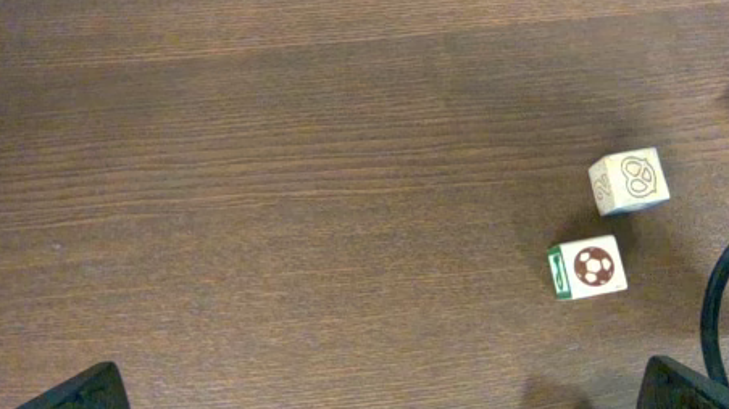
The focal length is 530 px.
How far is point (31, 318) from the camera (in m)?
0.316
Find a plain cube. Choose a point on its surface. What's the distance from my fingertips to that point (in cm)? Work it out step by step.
Where the fingertips would meet: at (381, 389), depth ≈ 9.5 cm
Plain cube: at (628, 176), depth ≈ 29.0 cm
Ahead = object depth − fingertip depth = 29.0 − 9.5 = 19.5 cm
Right of the fingertips ≈ 13.5 cm
Down from the fingertips ≈ -4.9 cm
Straight-line distance = √(ahead² + right² + down²) = √(19.5² + 13.5² + (-4.9)²) = 24.2 cm
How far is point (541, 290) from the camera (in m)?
0.309
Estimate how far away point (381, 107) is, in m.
0.337
